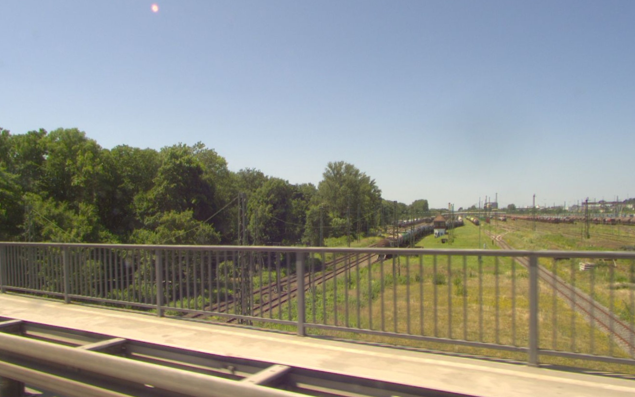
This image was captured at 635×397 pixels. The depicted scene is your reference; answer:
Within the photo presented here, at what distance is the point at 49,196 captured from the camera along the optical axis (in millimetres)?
66899

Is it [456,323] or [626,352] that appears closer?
[626,352]

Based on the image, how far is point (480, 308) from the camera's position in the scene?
159 feet

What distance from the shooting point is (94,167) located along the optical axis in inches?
2692

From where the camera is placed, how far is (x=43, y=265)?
797 cm

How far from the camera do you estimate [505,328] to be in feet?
134

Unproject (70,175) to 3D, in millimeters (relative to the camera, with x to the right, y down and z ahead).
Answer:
(-39372, -3473, 72887)

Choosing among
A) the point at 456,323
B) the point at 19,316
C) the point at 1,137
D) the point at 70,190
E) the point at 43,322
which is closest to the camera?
the point at 43,322

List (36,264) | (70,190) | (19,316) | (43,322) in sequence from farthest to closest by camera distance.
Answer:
(70,190) > (36,264) > (19,316) > (43,322)

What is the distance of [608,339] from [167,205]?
58.6 meters

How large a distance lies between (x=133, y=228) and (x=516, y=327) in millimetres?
57909

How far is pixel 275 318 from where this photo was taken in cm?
4351

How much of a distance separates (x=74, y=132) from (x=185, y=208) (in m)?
20.6

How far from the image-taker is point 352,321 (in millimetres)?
40778

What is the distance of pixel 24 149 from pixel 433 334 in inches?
2484

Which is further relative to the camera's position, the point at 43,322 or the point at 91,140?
the point at 91,140

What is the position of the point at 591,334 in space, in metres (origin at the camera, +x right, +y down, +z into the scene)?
(21.72, 10.50, 39.41)

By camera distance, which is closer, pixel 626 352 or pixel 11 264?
pixel 11 264

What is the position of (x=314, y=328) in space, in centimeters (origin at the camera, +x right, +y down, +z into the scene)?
(-31, 983, 3678)

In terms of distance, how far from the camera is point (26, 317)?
664 centimetres

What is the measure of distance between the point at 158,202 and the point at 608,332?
59.7 metres

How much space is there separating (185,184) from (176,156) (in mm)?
4675

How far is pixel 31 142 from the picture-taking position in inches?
2704
